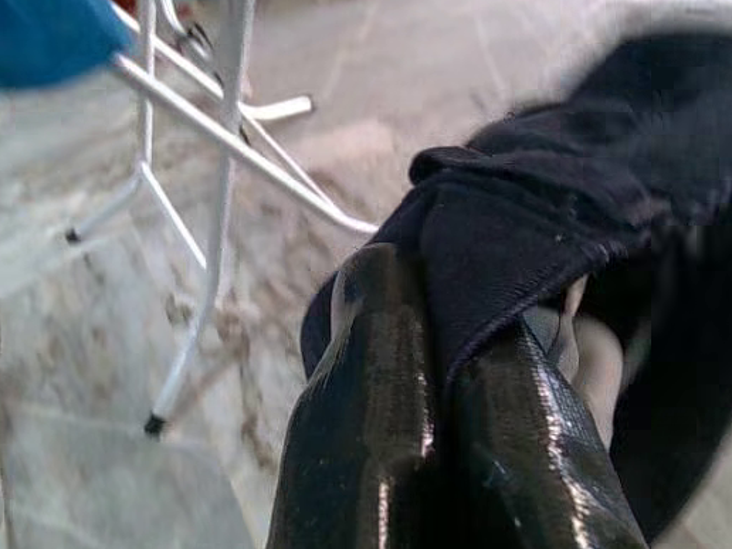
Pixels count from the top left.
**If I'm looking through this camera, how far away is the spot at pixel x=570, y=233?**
It's 75 millimetres away.

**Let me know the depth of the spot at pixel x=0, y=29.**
308 millimetres from the camera.

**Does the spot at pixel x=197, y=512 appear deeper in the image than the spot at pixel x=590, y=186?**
yes

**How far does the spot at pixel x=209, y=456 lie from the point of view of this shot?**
That's 883 millimetres.

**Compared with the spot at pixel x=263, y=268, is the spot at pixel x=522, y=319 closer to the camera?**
yes

